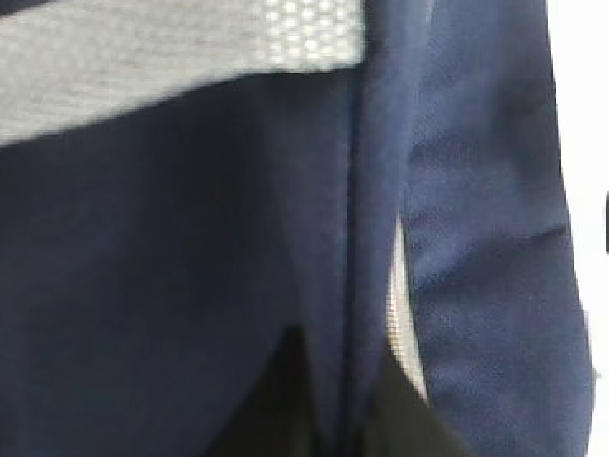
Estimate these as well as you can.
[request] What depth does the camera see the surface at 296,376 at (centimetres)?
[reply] 10 centimetres
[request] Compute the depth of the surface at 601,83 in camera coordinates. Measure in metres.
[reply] 0.41 metres
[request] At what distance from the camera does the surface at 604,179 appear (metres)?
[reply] 0.42 metres
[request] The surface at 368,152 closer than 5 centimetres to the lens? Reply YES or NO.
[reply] NO
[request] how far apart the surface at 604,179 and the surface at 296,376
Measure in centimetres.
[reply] 36 centimetres
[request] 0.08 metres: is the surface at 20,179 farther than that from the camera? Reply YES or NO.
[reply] YES
